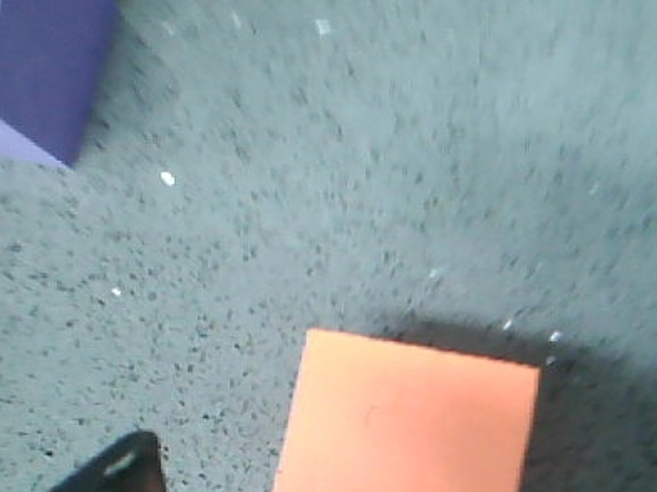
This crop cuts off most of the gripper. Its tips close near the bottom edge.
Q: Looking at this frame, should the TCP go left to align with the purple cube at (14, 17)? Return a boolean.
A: true
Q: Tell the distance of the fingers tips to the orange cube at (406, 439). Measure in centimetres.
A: I'd put it at 8.5 centimetres.
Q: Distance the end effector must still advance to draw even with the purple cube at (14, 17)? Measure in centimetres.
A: 14.4 centimetres ahead.
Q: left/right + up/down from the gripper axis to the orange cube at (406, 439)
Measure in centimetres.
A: Move the gripper 1.3 centimetres to the left and 3.9 centimetres down.
